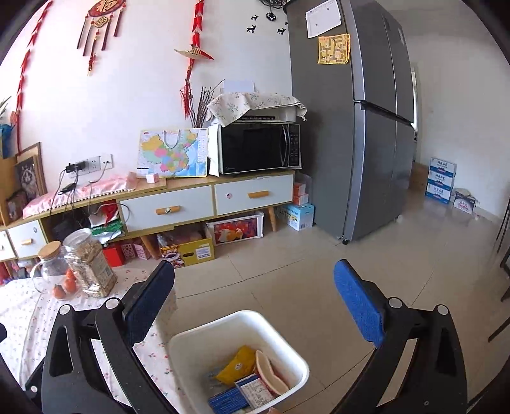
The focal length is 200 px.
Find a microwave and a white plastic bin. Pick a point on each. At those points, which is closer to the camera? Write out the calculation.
Microwave: at (248, 144), depth ≈ 92.0 cm
White plastic bin: at (204, 348), depth ≈ 36.1 cm
Depths: 36.1 < 92.0
Answer: white plastic bin
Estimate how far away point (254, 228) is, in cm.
118.0
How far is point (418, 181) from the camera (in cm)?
197.4
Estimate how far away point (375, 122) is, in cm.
82.8
